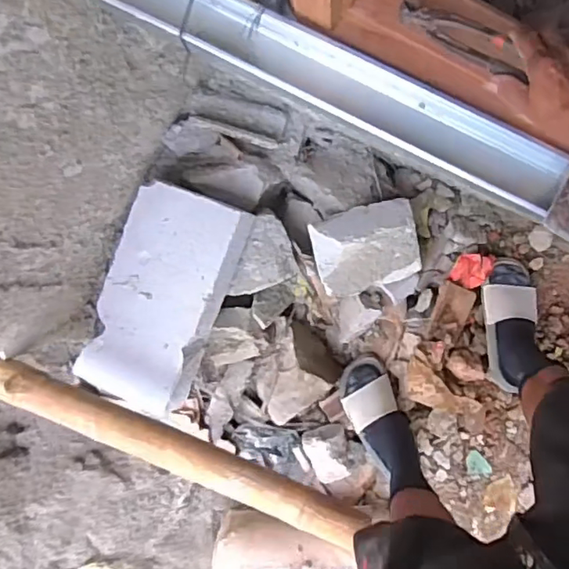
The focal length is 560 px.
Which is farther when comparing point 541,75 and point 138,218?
point 138,218

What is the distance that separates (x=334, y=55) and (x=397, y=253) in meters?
0.477

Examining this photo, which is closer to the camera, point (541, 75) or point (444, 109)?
point (541, 75)

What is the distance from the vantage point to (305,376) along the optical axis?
108.4cm

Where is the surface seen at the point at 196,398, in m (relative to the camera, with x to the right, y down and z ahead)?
(-0.169, 0.232, 1.218)

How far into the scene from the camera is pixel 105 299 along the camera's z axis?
1074 millimetres

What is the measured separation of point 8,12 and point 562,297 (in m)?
1.041

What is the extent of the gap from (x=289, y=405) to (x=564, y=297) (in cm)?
60.9

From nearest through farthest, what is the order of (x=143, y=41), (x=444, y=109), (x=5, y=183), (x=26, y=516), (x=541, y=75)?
(x=541, y=75) < (x=444, y=109) < (x=5, y=183) < (x=143, y=41) < (x=26, y=516)

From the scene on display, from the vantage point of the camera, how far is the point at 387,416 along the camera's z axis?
3.723 feet

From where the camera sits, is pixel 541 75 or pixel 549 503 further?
pixel 549 503

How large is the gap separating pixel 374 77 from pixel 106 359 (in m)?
0.729

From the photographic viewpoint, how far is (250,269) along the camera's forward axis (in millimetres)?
1086

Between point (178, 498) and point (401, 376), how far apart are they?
1.751ft

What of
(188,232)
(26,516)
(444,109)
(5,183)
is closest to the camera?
(444,109)

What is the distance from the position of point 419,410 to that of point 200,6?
2.901 feet

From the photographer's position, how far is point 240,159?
104.1 centimetres

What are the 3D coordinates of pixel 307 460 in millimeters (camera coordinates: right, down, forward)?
(60, 361, 1191)

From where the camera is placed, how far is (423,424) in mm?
1161

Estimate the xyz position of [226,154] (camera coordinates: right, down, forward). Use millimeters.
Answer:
(-103, -257, 1095)

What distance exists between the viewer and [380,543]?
776 mm

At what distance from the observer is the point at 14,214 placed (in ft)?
2.550

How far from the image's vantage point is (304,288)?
3.815ft
